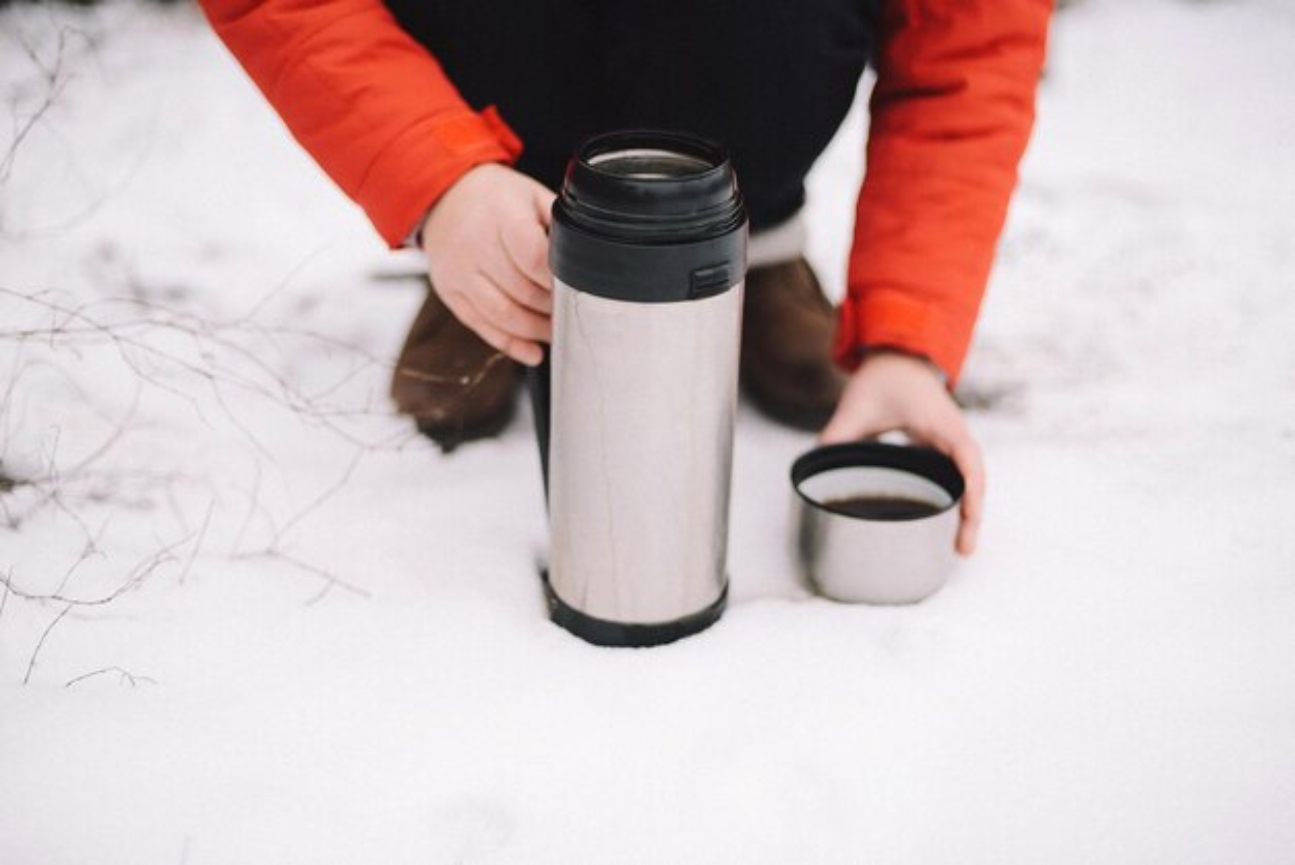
The width across the thermos flask works out to 10.4 cm.
The span of the black base of thermos along its longest direction is 10.1 cm.
The real-world length of the thermos flask comes to approximately 28.3 cm.
The depth of the brown leather boot seen at (789, 346) is 136.4 cm.
The true width of the metal cup is 10.1 cm.
